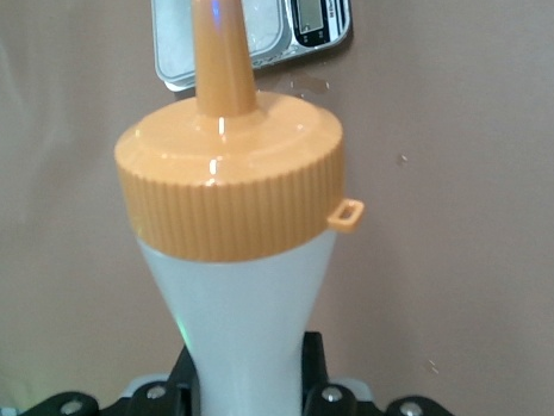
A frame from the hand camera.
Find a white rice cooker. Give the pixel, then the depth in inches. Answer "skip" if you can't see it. skip
Find the orange nozzle cap. Give the pixel, then the depth in inches. Answer "skip" if you can't see it. (230,194), 3.5 in
